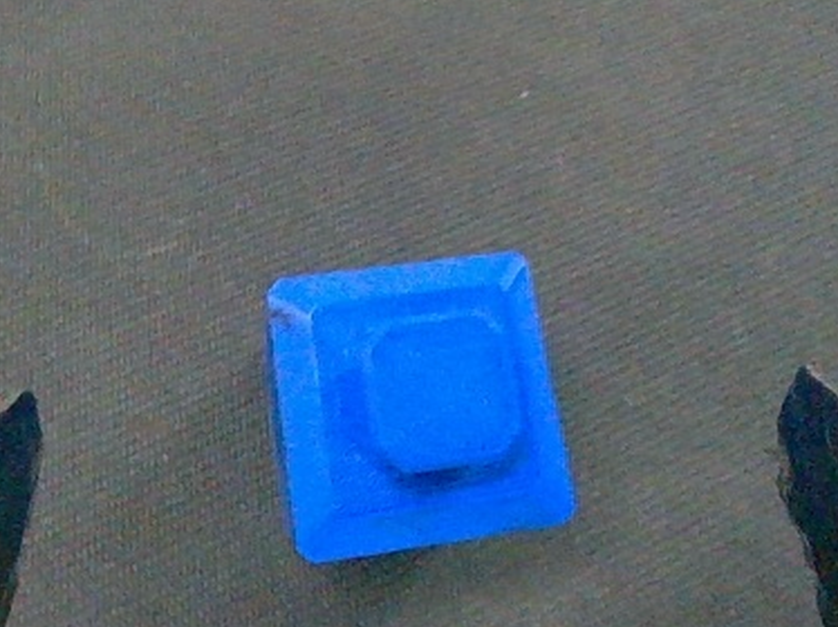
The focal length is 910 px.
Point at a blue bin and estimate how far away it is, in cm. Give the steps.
Position in the image: (415, 404)
Endpoints: (393, 268), (437, 542)
Span in pixels = sqrt((437 - 393)^2 + (542 - 268)^2) = 278 px
Physical span ≈ 4.6 cm
Depth = focal length * physical span / span in pixels = 910 * 4.6 / 278 = 15.1 cm
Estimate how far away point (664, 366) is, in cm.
23.0
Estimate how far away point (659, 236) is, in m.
0.241
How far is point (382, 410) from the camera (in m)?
0.139
